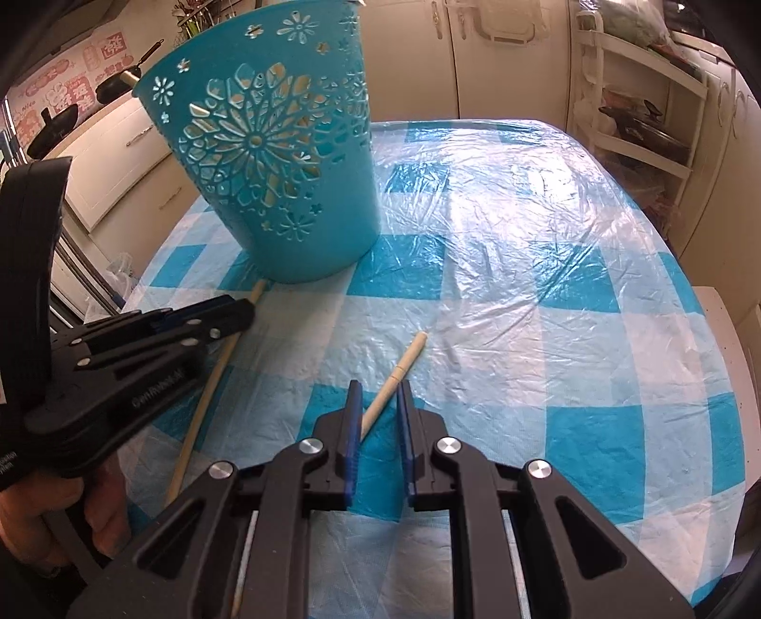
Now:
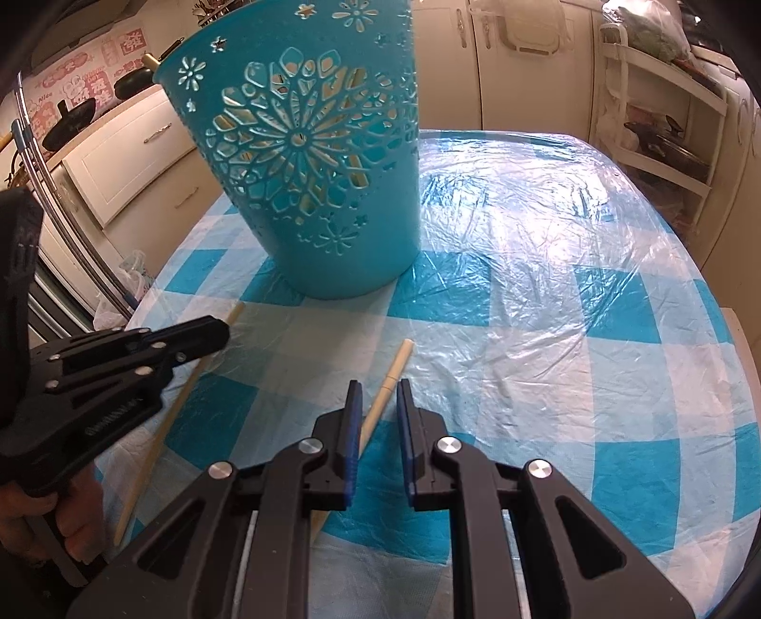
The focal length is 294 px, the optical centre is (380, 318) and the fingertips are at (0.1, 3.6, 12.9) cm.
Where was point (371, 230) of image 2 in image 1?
[326, 217]
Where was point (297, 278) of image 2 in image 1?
[265, 265]
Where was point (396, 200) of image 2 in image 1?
[349, 189]
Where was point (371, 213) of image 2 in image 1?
[324, 202]
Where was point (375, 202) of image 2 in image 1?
[328, 191]
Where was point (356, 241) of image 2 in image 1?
[314, 228]
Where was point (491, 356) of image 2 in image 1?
[441, 326]
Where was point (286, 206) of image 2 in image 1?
[250, 200]
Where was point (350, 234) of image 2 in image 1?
[307, 221]
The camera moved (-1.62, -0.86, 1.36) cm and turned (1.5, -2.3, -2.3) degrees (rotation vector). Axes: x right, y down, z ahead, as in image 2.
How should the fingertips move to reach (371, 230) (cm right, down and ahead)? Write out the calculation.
Same point in image 1: (326, 217)
Lens distortion: small
Without the rotation = (326, 217) rotated by (-1.5, 2.3, 2.3) degrees = (342, 224)
Disparity in x = 342 - 371 = -29 px
Pixels from centre = 342 - 380 = -38 px
Depth = (focal length * move right - pixels from centre * move ahead) / disparity = (294 * (-1.62) - (-38) * 1.36) / (-29) = (-476.28 - (-51.68)) / (-29) = -424.6 / (-29) = 14.6 cm
Right of the camera = (x - centre x) * depth / focal length = (371 - 380) * 14.6 / 294 = -0.4 cm
Down from the camera = (y - centre y) * depth / focal length = (230 - 318) * 14.6 / 294 = -4.4 cm
From the fingertips = (right, down, depth) - fingertips = (-0.4, -4.4, 14.6) - (0.1, 3.6, 12.9) = (-0.5, -8.0, 1.7) cm
Between the fingers? no
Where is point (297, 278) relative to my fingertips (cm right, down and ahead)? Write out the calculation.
Same point in image 1: (265, 265)
Lens distortion: too large to triangulate
Estimated depth ≈ 16.7 cm
Right of the camera ≈ -4.9 cm
Down from the camera ≈ -2.4 cm
From the fingertips = (right, down, depth) - fingertips = (-4.9, -2.4, 16.7) - (0.1, 3.6, 12.9) = (-5.0, -6.0, 3.8) cm
Between the fingers? no
